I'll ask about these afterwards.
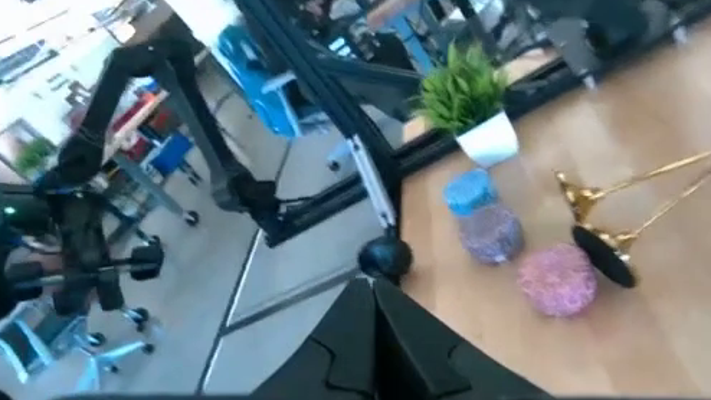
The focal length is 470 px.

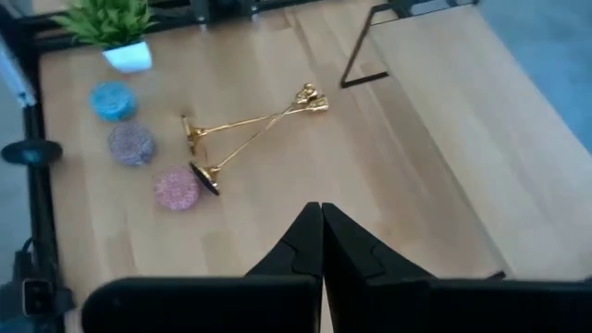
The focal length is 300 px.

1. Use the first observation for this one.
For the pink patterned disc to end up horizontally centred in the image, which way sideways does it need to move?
Left
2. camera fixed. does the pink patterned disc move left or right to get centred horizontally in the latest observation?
Right
